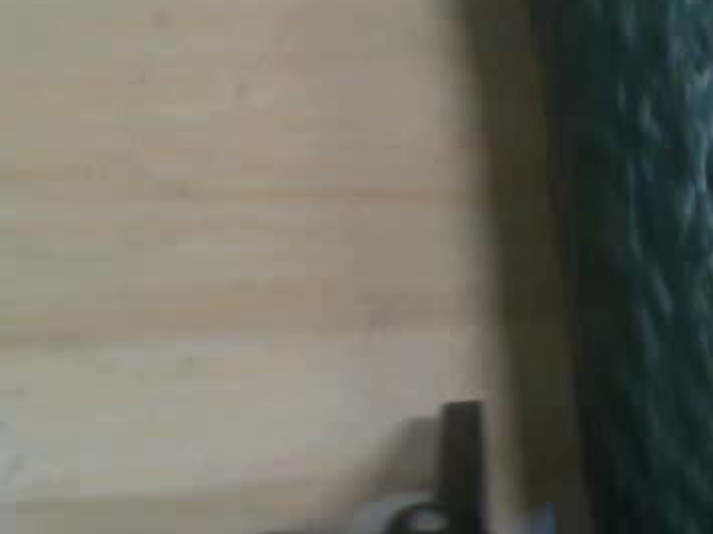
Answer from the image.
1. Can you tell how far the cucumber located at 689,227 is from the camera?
About 18 centimetres from the camera.
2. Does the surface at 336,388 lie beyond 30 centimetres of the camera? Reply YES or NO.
NO.
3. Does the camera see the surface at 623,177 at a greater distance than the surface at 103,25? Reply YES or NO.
NO.
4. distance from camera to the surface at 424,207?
21 centimetres, roughly.
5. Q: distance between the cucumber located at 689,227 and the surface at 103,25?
11 centimetres
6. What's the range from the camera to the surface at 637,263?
18 centimetres from the camera.
